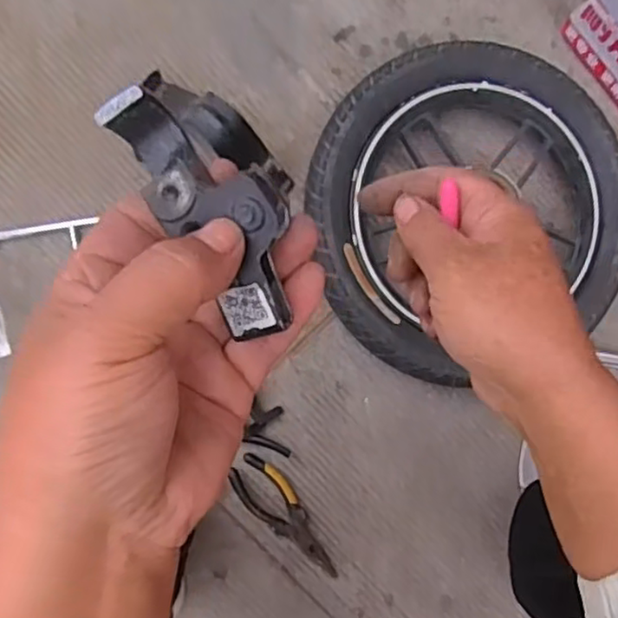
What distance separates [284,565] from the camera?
73.4 cm

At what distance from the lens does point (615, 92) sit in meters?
0.789

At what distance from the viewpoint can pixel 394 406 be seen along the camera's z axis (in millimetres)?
763

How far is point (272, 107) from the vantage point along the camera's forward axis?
809mm

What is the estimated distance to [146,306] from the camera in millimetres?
197

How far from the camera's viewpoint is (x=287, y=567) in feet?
2.409

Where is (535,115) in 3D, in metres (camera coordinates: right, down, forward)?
(0.253, -0.202, 0.736)

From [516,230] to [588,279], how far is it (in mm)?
481

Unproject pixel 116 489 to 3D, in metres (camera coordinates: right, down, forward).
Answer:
(-0.055, 0.054, 0.191)

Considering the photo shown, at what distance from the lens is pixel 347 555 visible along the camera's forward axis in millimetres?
736

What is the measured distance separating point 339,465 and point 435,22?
20.62 inches

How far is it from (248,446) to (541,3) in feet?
2.048

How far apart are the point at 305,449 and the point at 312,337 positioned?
132 mm

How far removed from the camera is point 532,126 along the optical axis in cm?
74.1

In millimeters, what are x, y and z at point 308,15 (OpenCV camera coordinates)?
(8, -318, 819)

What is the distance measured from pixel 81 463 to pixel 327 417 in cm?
58.8

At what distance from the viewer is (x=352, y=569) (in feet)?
2.412

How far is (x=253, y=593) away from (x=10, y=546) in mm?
608
